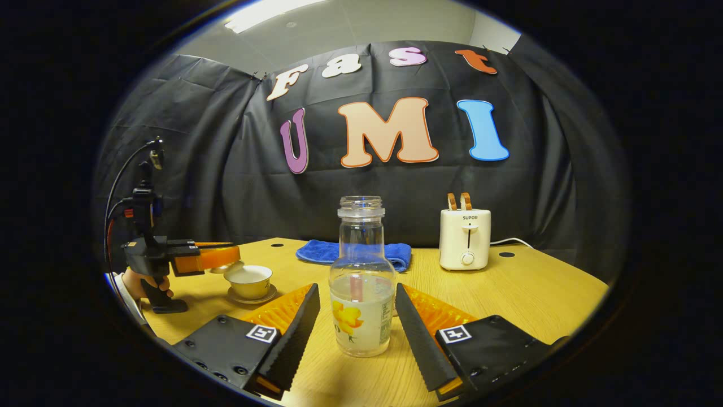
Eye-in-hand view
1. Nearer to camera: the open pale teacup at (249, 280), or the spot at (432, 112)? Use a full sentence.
Measured from the camera, the closer of the open pale teacup at (249, 280) and the spot at (432, 112) is the open pale teacup at (249, 280).
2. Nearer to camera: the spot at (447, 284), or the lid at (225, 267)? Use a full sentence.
Measured from the camera, the closer of the spot at (447, 284) and the lid at (225, 267) is the lid at (225, 267).
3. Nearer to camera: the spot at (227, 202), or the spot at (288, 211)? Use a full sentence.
Measured from the camera, the closer of the spot at (227, 202) and the spot at (288, 211) is the spot at (288, 211).
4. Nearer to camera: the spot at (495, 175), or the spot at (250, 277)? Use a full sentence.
Measured from the camera, the closer of the spot at (495, 175) and the spot at (250, 277) is the spot at (250, 277).
